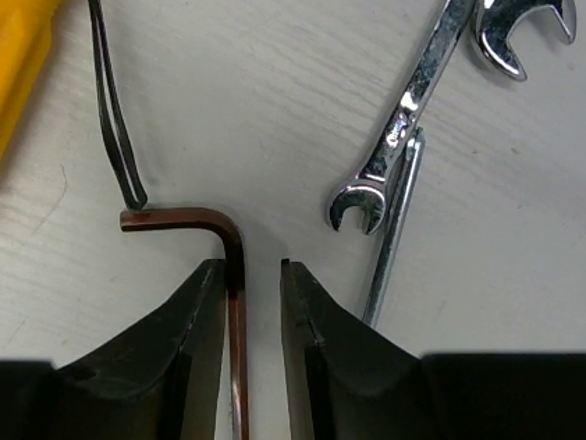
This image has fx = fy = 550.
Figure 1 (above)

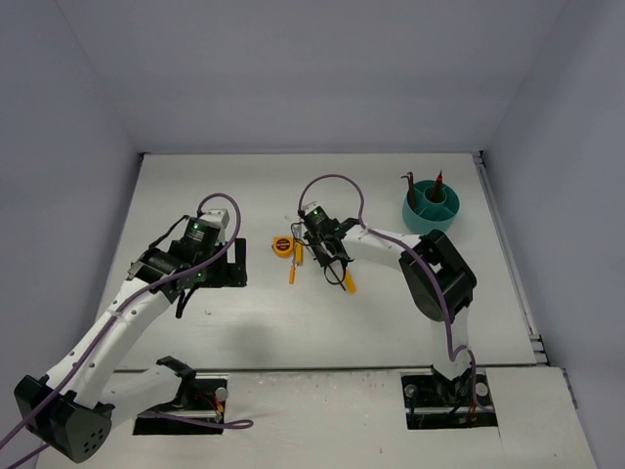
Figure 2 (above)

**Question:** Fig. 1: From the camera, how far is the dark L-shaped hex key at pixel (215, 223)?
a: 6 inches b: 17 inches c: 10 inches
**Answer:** a

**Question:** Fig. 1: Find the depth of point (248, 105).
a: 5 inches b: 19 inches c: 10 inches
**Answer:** a

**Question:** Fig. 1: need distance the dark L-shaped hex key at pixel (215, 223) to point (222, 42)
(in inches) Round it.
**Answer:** 2 inches

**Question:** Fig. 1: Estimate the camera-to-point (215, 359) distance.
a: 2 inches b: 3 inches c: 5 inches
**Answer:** c

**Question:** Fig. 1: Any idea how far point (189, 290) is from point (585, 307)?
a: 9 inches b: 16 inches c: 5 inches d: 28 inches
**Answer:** c

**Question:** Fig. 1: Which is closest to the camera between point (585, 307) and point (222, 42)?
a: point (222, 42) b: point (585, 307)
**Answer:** a

